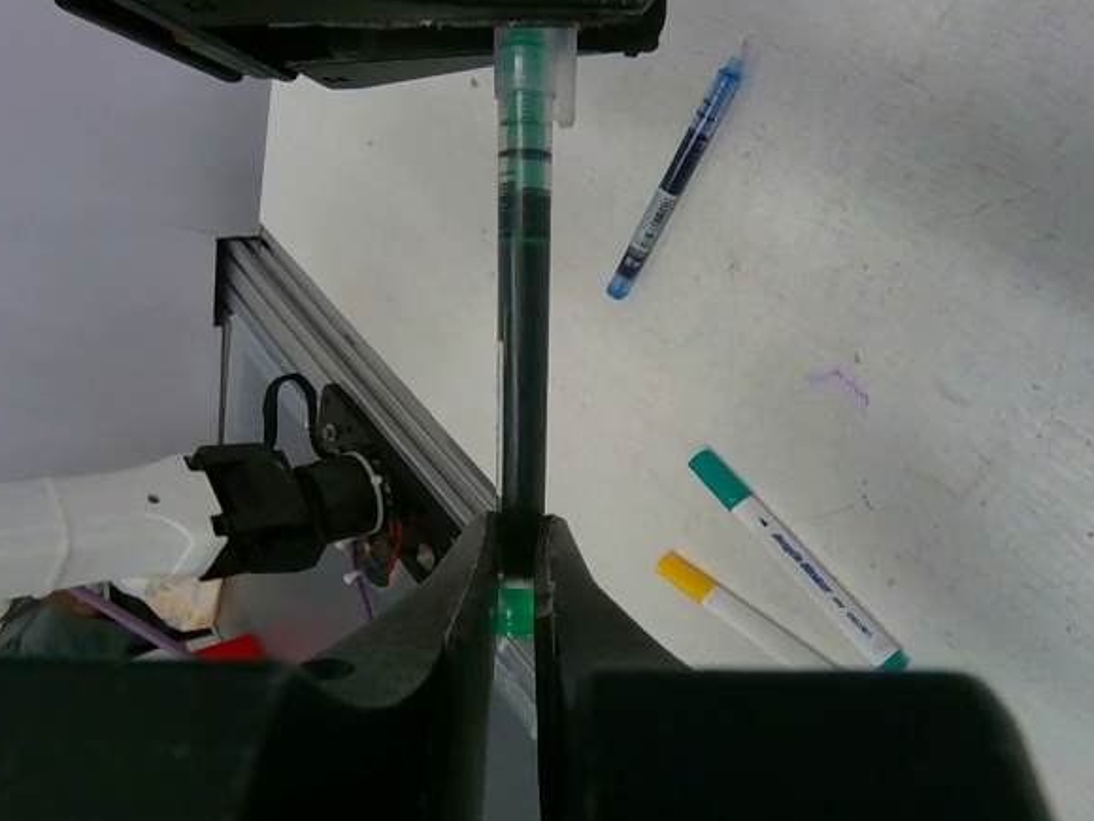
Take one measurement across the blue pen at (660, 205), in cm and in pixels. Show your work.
Actual size: about 12.0 cm
Edge pixels: (613, 295), (749, 42)
Size in the image = sqrt((749 - 613)^2 + (295 - 42)^2) = 287 px
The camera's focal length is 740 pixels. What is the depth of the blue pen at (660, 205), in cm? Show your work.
Depth = focal length * actual size / size in the image = 740 * 12.0 / 287 = 30.9 cm
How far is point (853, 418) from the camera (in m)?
0.290
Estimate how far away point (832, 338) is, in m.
0.290
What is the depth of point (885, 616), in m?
0.297
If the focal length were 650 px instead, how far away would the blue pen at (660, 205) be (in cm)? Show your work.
Depth = focal length * actual size / size in the image = 650 * 12.0 / 287 = 27.2 cm
